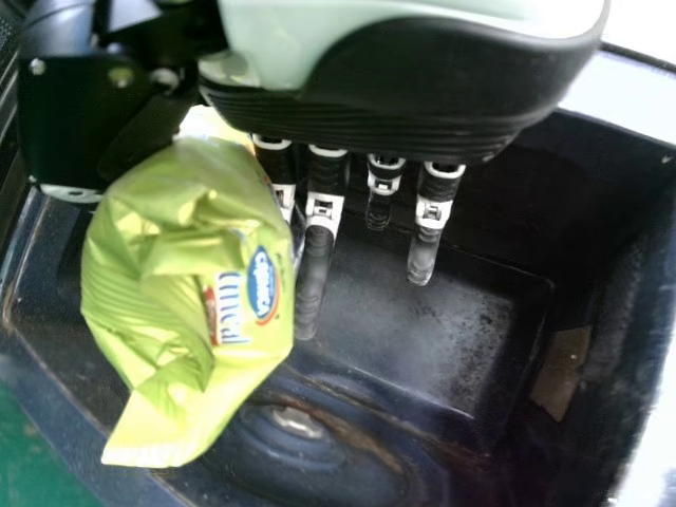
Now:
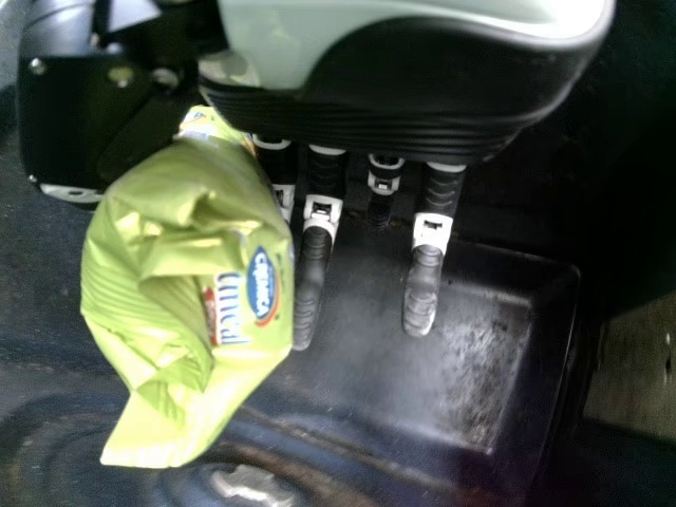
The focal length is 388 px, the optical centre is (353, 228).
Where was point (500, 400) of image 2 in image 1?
[480, 377]
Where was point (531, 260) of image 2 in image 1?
[515, 271]
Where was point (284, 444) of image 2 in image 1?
[314, 395]
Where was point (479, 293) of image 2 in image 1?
[472, 292]
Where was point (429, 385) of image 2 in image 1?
[427, 359]
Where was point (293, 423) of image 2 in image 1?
[320, 380]
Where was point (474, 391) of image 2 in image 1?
[461, 368]
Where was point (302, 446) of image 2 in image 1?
[327, 398]
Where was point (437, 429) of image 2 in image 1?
[430, 394]
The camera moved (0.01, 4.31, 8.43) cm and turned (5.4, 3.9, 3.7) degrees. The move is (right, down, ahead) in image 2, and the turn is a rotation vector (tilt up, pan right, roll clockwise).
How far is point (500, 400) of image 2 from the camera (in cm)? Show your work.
Same point in image 1: (480, 377)
Lens distortion: too large to triangulate
Depth: about 27.6 cm
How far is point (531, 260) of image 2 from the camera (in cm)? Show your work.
Same point in image 1: (515, 271)
Lens distortion: too large to triangulate
Depth: about 28.4 cm
